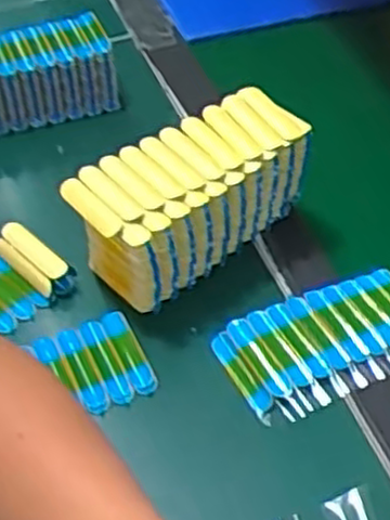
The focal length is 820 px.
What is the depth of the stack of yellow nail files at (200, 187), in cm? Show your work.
Opposite edges: (89, 267), (306, 121)
Real size ≈ 17.9 cm
Apparent size = √((306 - 89)² + (267 - 121)²) = 262 px
Depth = focal length · real size / apparent size = 820 · 17.9 / 262 = 56.0 cm
